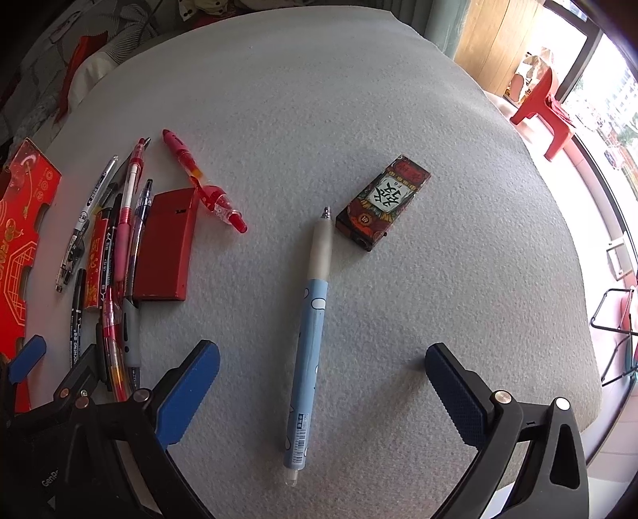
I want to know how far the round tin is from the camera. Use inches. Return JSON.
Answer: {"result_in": null}
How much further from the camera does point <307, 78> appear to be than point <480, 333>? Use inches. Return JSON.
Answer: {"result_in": 2.6}
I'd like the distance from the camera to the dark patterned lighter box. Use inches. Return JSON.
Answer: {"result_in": 4.7}
